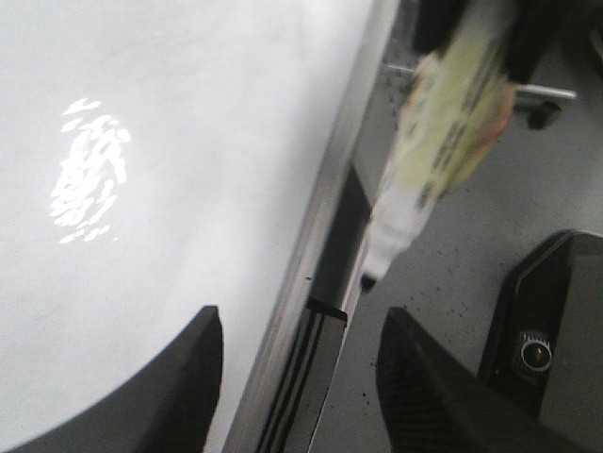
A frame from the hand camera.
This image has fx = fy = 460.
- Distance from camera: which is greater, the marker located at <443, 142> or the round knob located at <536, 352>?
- The round knob.
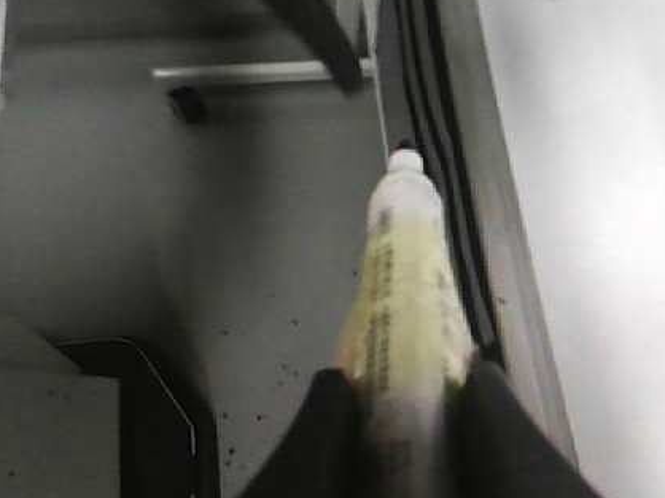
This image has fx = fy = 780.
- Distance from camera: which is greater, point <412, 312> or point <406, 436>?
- Point <412, 312>.
